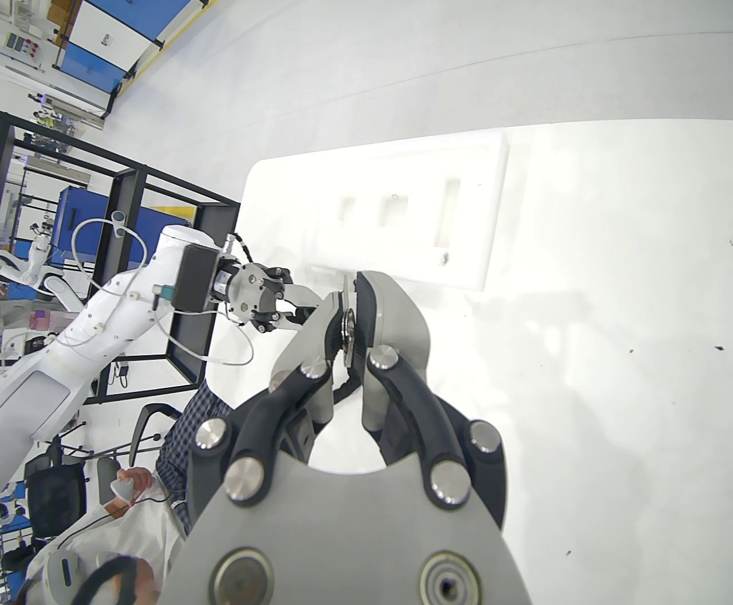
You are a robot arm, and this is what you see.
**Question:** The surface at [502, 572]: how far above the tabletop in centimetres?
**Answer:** Approximately 33.3 centimetres

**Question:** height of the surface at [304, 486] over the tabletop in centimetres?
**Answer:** Approximately 34.2 centimetres

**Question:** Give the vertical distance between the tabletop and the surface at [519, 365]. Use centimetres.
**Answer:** Approximately 0.0 centimetres

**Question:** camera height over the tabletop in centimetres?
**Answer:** Approximately 38.7 centimetres

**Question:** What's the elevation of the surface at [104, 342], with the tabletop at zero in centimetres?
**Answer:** Approximately 27.0 centimetres

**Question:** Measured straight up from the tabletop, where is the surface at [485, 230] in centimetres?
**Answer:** Approximately 3.1 centimetres

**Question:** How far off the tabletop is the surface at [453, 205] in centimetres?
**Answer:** Approximately 2.6 centimetres

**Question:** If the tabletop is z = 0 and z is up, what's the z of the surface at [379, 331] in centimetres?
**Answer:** Approximately 30.3 centimetres

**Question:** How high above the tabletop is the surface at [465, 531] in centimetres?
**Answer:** Approximately 33.1 centimetres

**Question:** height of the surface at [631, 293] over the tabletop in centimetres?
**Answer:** Approximately 0.0 centimetres

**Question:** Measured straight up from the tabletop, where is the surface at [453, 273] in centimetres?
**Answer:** Approximately 3.3 centimetres

